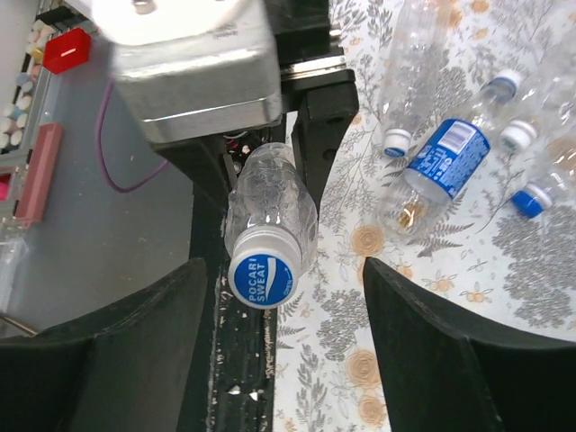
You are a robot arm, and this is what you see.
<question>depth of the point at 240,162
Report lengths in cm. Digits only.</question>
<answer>53</answer>
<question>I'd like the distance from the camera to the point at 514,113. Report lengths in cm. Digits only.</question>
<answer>40</answer>
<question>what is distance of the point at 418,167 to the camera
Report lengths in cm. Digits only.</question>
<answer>38</answer>
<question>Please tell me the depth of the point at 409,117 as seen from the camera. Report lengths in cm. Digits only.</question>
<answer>42</answer>
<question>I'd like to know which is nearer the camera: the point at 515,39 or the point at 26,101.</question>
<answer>point at 515,39</answer>
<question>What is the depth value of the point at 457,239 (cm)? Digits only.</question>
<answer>40</answer>
